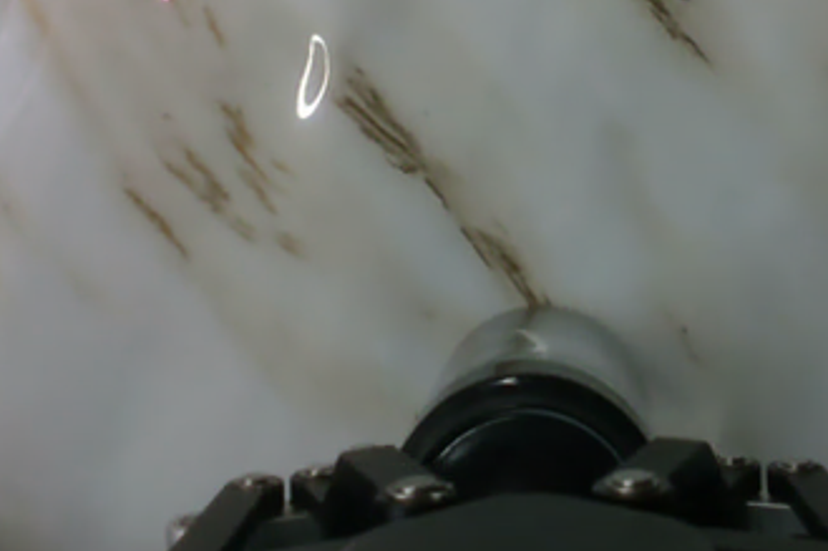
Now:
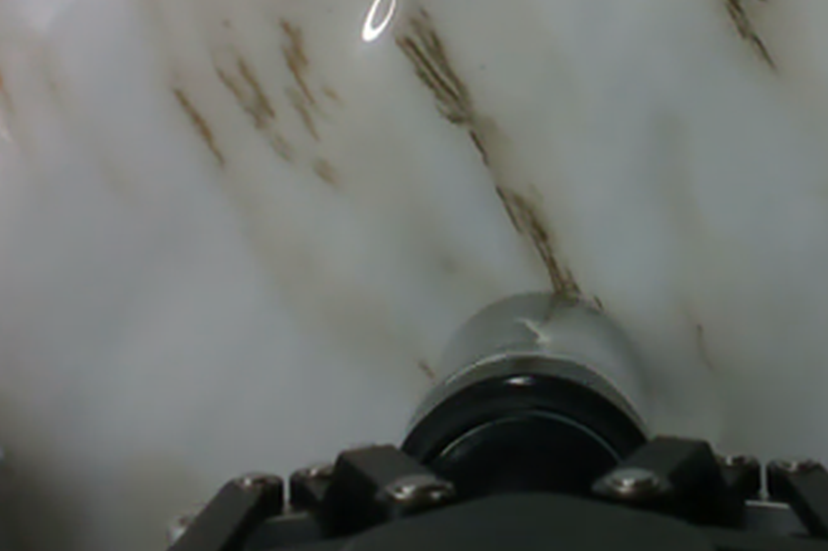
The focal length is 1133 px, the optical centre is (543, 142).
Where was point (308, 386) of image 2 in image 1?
[309, 459]
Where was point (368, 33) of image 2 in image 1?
[307, 102]
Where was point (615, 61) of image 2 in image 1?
[554, 84]
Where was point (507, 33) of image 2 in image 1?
[443, 76]
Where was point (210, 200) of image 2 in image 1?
[180, 292]
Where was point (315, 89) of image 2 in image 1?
[265, 164]
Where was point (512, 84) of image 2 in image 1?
[457, 124]
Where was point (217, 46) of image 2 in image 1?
[161, 140]
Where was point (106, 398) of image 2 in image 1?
[111, 508]
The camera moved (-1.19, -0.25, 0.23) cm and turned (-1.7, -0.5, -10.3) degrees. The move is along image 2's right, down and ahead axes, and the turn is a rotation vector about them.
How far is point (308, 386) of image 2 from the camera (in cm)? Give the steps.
In image 1: (309, 459)
Lens distortion: small
Corrected for the turn = (309, 459) rotated by (1.7, 0.5, 10.3) degrees = (272, 377)
Parallax in x = 272 − 308 = -36 px
Pixels from centre = 272 − 543 = -271 px
Depth = (focal length × move right − pixels from centre × move ahead) / parallax = (1133 × (-1.19) − (-271) × 0.23) / (-36) = (-1348.27 − (-62.33)) / (-36) = -1285.94 / (-36) = 35.7 cm
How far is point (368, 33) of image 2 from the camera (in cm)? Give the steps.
In image 1: (307, 102)
Lens distortion: small
Corrected for the turn = (307, 102) rotated by (1.7, 0.5, 10.3) degrees = (331, 28)
Parallax in x = 331 − 368 = -37 px
Pixels from centre = 331 − 543 = -212 px
Depth = (focal length × move right − pixels from centre × move ahead) / parallax = (1133 × (-1.19) − (-212) × 0.23) / (-37) = (-1348.27 − (-48.76)) / (-37) = -1299.51 / (-37) = 35.1 cm
